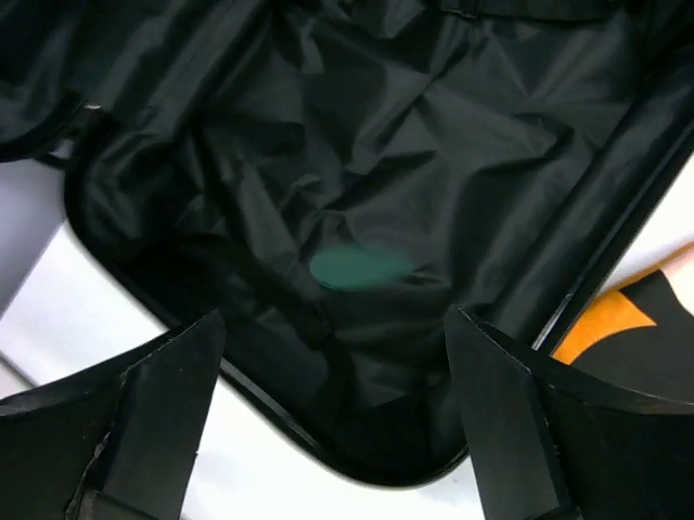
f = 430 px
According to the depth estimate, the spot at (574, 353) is 31.2cm from the camera.
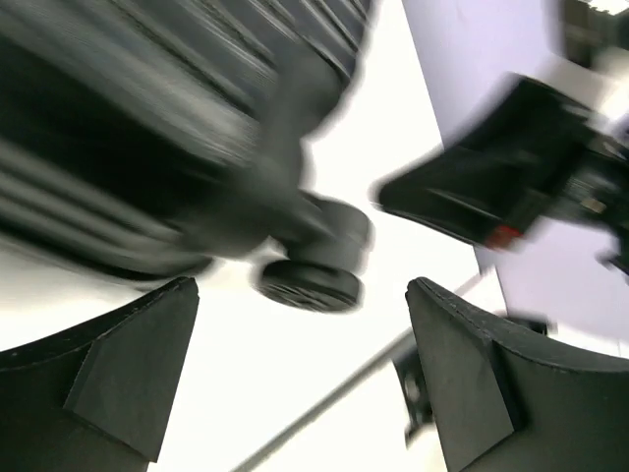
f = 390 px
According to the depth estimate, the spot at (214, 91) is 14.7cm from the camera.
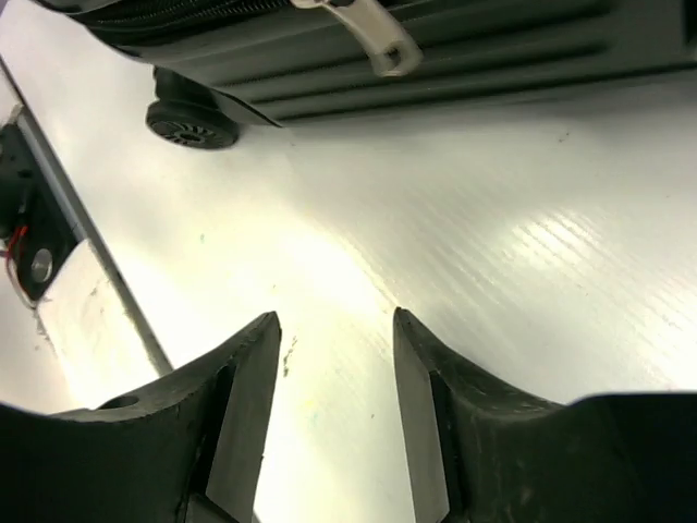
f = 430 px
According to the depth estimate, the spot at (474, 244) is 19.9cm from the camera.
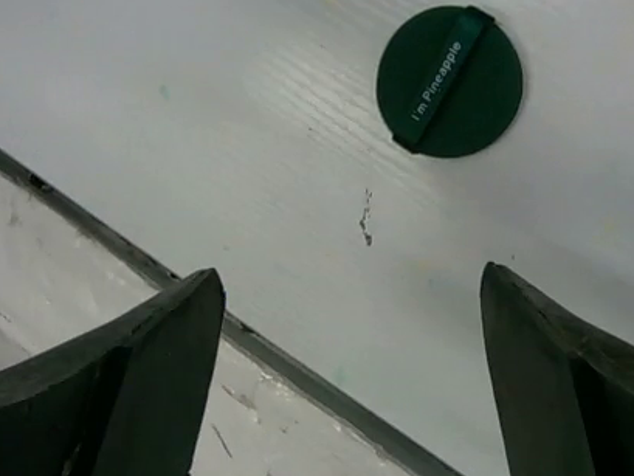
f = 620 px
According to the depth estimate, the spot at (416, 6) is 21.0cm from the camera.
